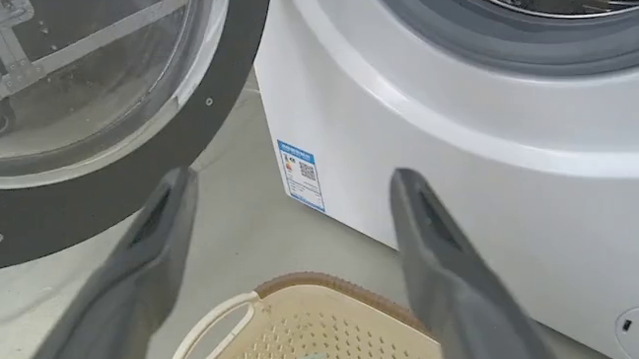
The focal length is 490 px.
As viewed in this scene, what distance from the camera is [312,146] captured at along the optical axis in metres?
0.618

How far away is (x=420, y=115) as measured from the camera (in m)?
0.480

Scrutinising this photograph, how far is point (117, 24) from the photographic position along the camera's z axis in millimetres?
388

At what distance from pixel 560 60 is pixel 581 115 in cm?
4.7

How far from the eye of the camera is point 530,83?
39.8 centimetres

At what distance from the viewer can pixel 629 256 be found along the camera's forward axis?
415 millimetres

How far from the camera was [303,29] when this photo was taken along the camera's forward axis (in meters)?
0.501

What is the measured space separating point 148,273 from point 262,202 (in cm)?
70.7

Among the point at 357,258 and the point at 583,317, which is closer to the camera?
the point at 583,317

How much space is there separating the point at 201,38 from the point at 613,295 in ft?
1.429

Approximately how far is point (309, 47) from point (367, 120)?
0.327 feet

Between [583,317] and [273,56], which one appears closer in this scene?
[583,317]

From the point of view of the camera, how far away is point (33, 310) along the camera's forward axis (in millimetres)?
689

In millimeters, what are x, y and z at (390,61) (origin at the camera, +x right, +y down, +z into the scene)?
(69, -117, 478)

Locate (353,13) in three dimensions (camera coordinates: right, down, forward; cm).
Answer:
(3.3, -16.3, 46.9)

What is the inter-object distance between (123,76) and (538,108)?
35.1 cm

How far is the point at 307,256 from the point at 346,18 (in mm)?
342

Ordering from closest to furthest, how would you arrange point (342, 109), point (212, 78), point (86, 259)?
point (212, 78) < point (342, 109) < point (86, 259)

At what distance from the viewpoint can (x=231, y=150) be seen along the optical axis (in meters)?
0.917

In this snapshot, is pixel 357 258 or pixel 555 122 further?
pixel 357 258

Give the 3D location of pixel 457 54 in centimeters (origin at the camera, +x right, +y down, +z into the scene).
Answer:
(12.0, -11.0, 42.8)

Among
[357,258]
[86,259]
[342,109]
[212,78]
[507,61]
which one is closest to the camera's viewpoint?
[507,61]

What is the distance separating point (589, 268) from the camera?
449 millimetres
